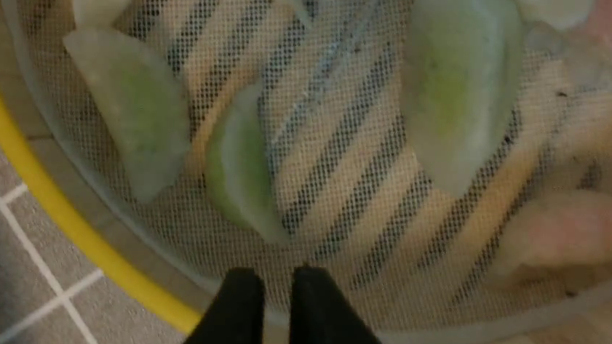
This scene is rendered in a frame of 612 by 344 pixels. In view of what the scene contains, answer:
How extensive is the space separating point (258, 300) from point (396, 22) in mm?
107

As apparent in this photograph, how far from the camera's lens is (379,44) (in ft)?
0.606

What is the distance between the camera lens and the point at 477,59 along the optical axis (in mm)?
167

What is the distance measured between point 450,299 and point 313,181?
0.050 metres

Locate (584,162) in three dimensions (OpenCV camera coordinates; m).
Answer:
(0.079, -0.003, 0.194)

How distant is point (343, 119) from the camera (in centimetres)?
18.9

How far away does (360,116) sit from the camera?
188mm

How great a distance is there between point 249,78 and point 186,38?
22mm

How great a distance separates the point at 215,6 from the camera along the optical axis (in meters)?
0.185

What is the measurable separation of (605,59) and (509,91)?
0.038 m

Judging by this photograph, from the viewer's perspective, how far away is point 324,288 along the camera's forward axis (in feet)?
0.348

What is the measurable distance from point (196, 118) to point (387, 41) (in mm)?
58

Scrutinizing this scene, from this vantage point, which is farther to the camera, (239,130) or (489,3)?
(239,130)

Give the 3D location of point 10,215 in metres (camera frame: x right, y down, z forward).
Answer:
(-0.100, 0.015, 0.218)

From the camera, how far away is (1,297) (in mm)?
220

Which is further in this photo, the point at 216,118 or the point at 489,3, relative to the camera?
the point at 216,118

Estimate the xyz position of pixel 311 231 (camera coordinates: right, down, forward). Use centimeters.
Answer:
(0.1, 1.8, 19.4)

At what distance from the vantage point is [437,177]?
0.188 m

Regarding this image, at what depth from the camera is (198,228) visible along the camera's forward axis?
0.182 m

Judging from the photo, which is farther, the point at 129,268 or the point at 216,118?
the point at 216,118

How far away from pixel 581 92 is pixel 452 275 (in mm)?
63
